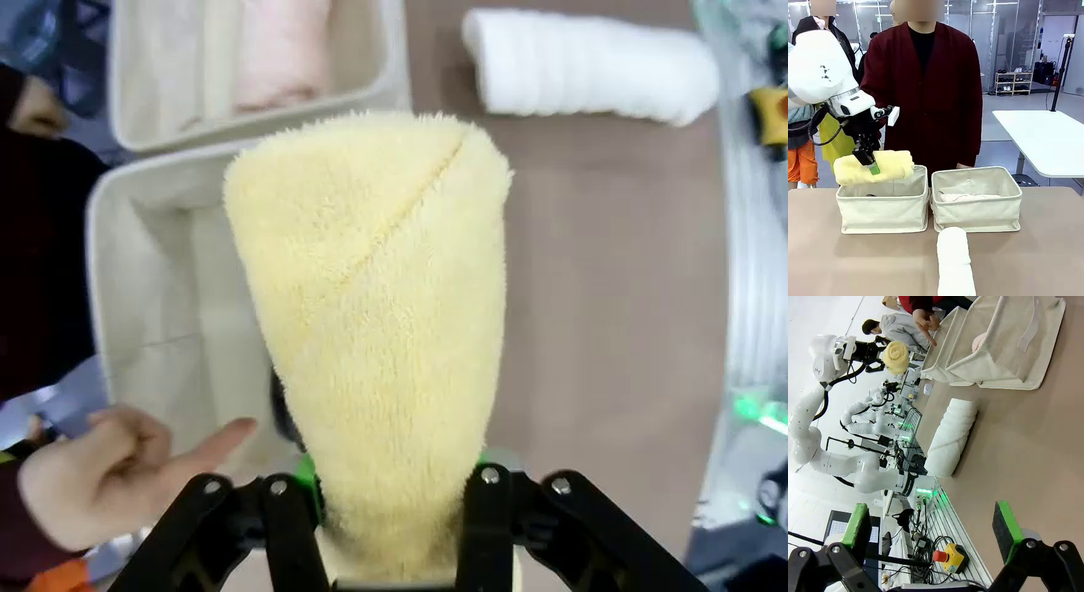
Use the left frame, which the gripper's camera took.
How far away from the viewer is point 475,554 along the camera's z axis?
0.082 metres

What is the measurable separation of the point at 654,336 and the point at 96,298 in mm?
470

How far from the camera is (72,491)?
0.179 meters

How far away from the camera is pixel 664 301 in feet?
1.207

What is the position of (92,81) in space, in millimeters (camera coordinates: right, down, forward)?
(-971, -721, 1090)

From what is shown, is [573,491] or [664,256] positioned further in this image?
[664,256]

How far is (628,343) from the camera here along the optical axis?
0.376 metres

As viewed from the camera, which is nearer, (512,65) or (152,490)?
(152,490)

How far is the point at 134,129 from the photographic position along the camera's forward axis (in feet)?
0.970

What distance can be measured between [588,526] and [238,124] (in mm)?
288

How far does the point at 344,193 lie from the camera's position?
86mm

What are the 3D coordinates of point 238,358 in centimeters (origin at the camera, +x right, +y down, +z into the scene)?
(-14.5, 5.2, 40.2)

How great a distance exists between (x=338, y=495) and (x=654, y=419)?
15.47 inches

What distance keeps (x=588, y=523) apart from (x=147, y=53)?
0.442 metres

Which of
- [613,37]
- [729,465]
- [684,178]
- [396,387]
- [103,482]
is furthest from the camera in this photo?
[729,465]

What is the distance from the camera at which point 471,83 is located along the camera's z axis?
361 mm

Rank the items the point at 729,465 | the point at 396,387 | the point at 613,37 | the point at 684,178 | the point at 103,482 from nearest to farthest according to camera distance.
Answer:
the point at 396,387 → the point at 103,482 → the point at 613,37 → the point at 684,178 → the point at 729,465

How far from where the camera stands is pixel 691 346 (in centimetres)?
37.0

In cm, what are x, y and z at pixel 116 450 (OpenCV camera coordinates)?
(-14.9, 7.9, 20.0)

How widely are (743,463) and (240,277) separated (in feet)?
2.327

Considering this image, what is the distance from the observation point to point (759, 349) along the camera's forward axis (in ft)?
1.631

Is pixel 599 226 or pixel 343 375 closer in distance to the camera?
pixel 343 375

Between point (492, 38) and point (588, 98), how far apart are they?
0.088m
